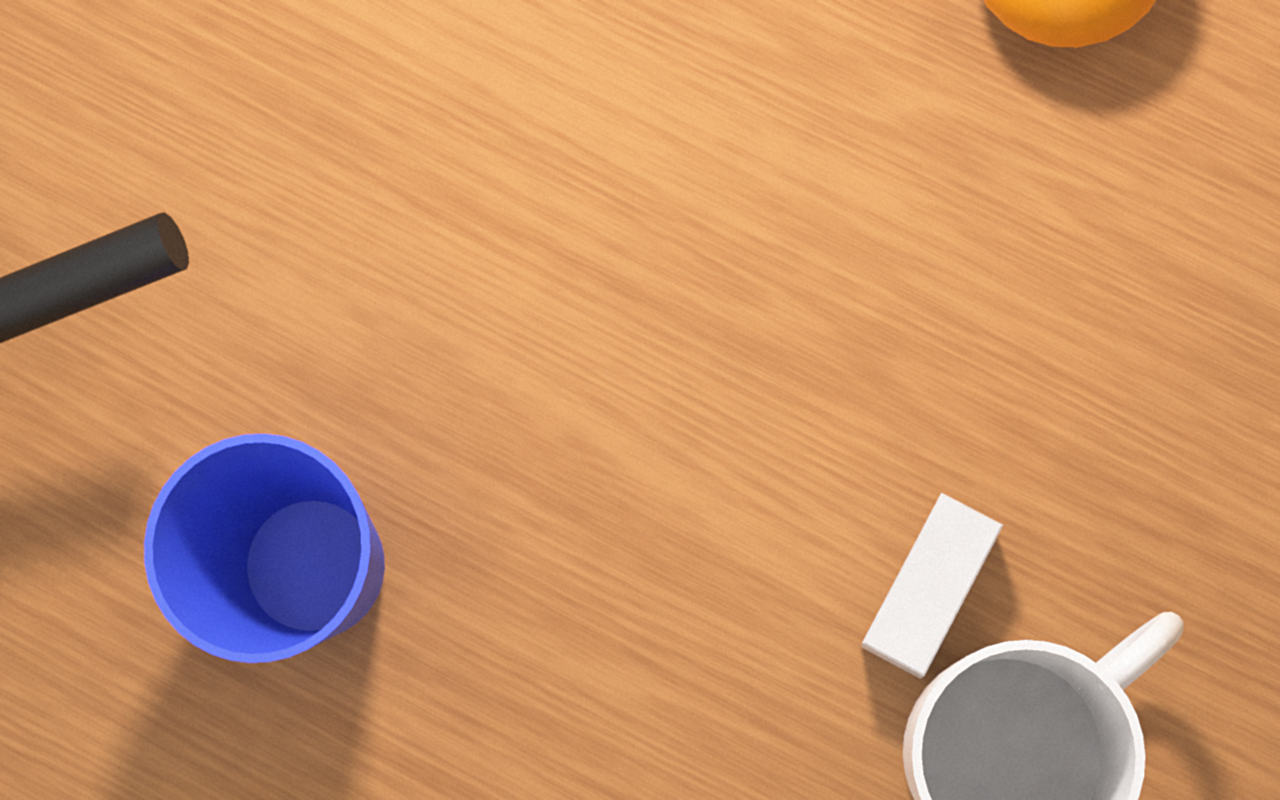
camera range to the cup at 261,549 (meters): 0.99
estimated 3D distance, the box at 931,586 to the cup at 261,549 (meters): 0.26
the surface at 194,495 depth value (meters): 0.92
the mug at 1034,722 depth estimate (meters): 0.96
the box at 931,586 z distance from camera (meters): 0.93
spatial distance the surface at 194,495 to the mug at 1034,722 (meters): 0.32
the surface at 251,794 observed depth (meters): 0.98
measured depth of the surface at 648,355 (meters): 0.99
